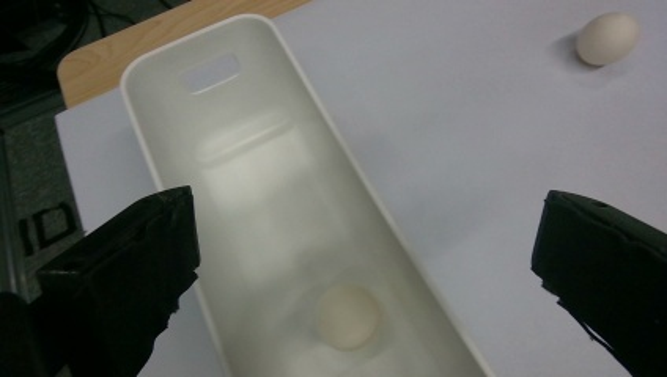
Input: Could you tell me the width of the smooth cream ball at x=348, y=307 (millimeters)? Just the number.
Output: 38
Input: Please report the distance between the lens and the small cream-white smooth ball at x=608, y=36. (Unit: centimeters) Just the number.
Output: 26.5
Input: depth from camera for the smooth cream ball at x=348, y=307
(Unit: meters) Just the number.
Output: 0.214
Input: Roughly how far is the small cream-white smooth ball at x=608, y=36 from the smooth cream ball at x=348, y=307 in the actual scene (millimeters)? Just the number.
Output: 287
